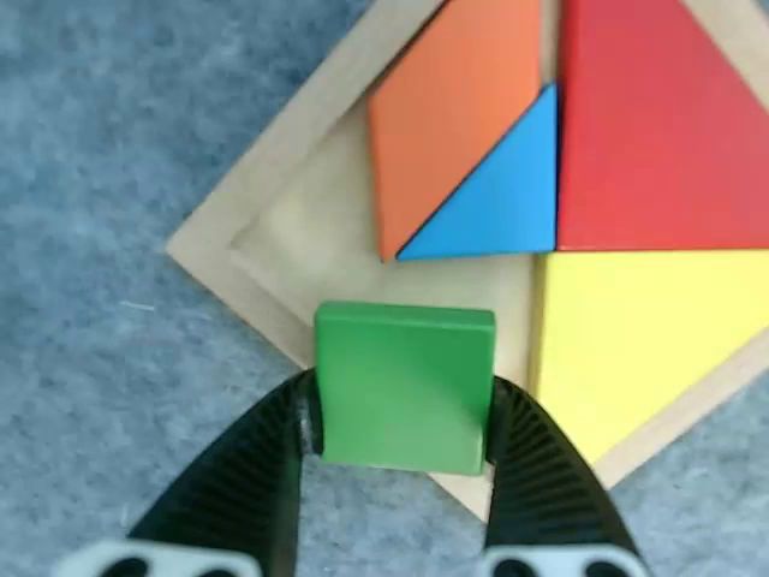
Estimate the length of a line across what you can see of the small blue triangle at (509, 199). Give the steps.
True span ≈ 2.4 cm
Endpoints: (473, 168), (555, 240)
Span in pixels = √((555 − 473)² + (240 − 168)²) = 109 px
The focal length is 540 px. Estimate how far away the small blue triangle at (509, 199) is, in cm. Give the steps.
Distance = focal length × true span ÷ span in pixels = 540 × 2.4 ÷ 109 = 11.9 cm
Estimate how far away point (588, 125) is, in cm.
11.2
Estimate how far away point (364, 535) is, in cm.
15.5
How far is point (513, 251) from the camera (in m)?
0.12
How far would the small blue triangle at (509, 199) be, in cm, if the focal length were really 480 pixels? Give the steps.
Distance = focal length × true span ÷ span in pixels = 480 × 2.4 ÷ 109 = 10.6 cm
